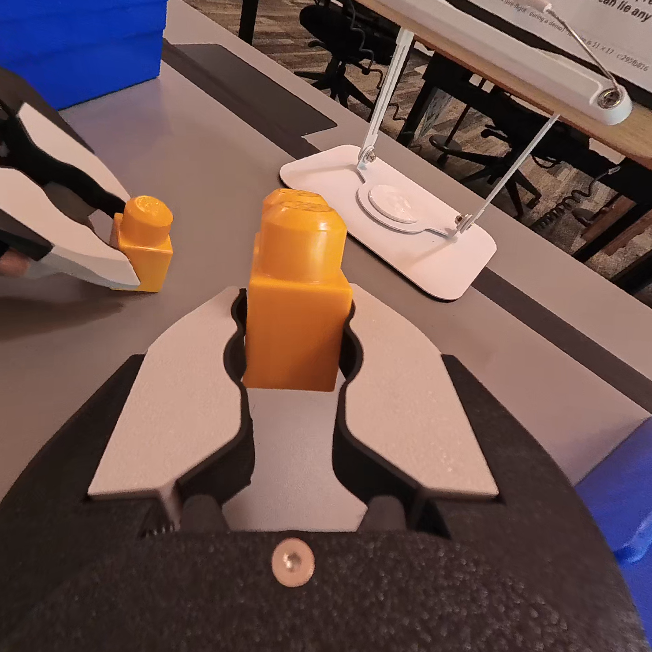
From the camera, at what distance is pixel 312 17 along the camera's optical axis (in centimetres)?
187.5

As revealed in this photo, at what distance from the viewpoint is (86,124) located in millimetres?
311

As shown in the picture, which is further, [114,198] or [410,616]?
[114,198]

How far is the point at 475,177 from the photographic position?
6.841 ft

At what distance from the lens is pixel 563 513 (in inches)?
2.54

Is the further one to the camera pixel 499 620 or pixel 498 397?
pixel 498 397

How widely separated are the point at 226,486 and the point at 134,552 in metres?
0.024

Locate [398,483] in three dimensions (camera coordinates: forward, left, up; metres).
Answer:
(0.067, -0.012, -0.028)

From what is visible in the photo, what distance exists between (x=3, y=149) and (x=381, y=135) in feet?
1.535

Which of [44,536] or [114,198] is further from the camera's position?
[114,198]

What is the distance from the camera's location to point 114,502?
5.9 centimetres

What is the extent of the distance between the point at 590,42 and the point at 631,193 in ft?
4.621

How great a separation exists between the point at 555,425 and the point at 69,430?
319 millimetres

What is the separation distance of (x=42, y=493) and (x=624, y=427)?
0.391 m

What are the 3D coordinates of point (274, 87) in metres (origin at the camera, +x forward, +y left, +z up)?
(0.499, 0.078, 0.350)

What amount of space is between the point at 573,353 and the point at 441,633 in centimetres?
37.4

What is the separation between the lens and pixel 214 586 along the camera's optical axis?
0.155 ft

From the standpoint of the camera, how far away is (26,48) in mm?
249

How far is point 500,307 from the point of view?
0.361 metres

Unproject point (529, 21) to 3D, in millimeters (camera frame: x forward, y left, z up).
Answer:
(249, -137, 209)

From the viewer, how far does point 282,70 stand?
54.5 centimetres

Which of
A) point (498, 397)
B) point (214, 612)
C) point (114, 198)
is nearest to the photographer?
point (214, 612)

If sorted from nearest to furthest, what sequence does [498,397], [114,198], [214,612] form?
1. [214,612]
2. [114,198]
3. [498,397]
